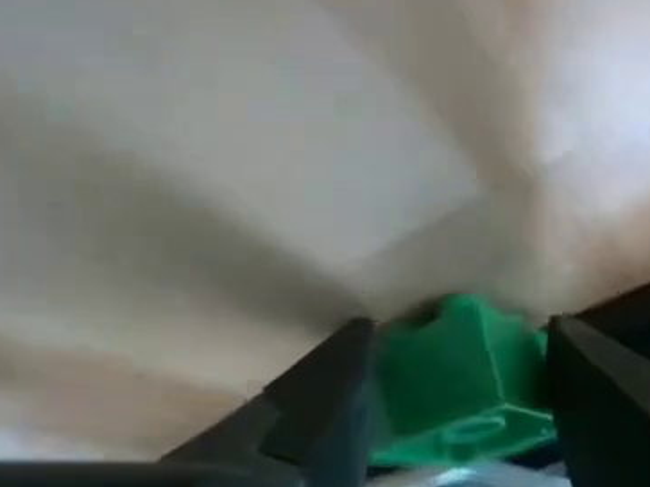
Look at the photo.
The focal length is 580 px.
Prompt: Quick one: depth of the green block at (457, 382)? (in inches) Reply in plain English.
Response: Approximately 3.8 inches.

Prompt: Quick one: depth of pixel (337, 398)? (in inches) Reply in plain English.
Response: Approximately 3.0 inches.

Prompt: Quick one: depth of pixel (326, 167)? (in inches) Reply in plain English.
Response: Approximately 3.1 inches.

Prompt: Quick one: depth of pixel (498, 441)? (in inches) Reply in plain English.
Response: Approximately 4.5 inches.

Prompt: Quick one: depth of pixel (8, 380)? (in inches) Reply in plain English.
Response: Approximately 4.7 inches.

Prompt: Quick one: depth of pixel (163, 2)? (in inches) Reply in plain English.
Response: Approximately 2.2 inches.

